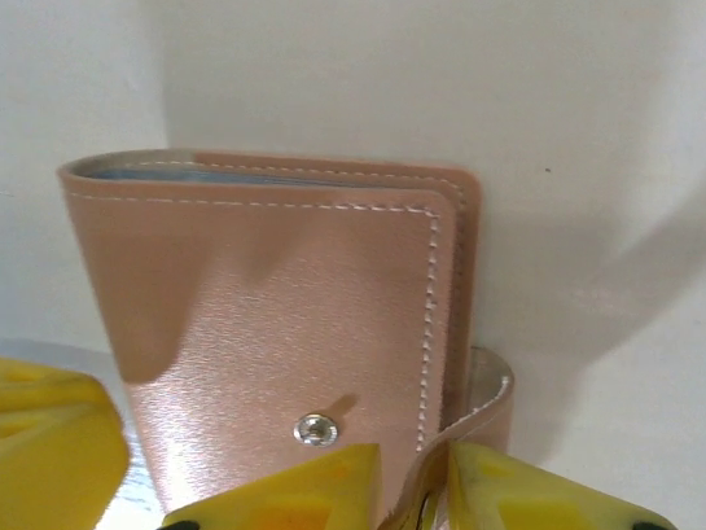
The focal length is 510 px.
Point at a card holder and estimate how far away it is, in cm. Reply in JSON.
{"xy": [285, 297], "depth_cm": 9.4}
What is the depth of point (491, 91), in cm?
8.9
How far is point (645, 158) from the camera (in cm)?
9.0
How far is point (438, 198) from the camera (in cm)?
8.6
